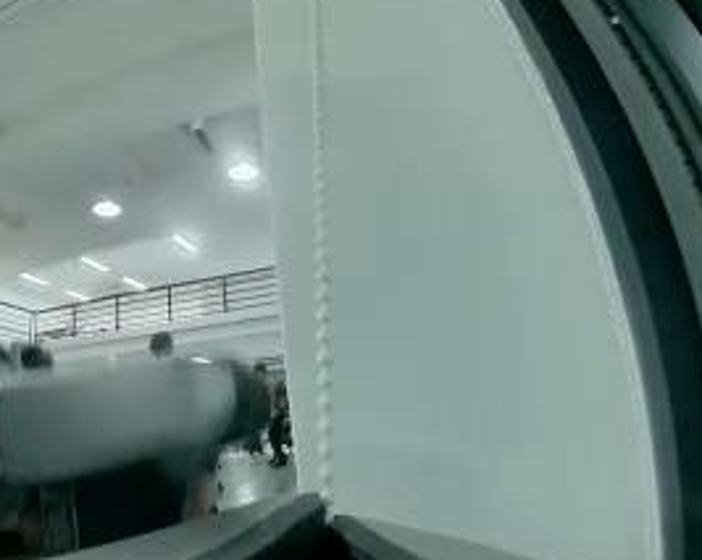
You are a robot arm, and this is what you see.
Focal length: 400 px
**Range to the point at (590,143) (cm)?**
27 centimetres.

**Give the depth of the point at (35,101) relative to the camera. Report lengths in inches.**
64 inches.

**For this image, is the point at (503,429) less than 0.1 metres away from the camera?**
No.

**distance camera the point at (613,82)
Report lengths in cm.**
26 centimetres.

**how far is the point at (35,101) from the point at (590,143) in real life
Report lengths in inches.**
94 inches.

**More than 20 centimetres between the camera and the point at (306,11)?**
Yes.

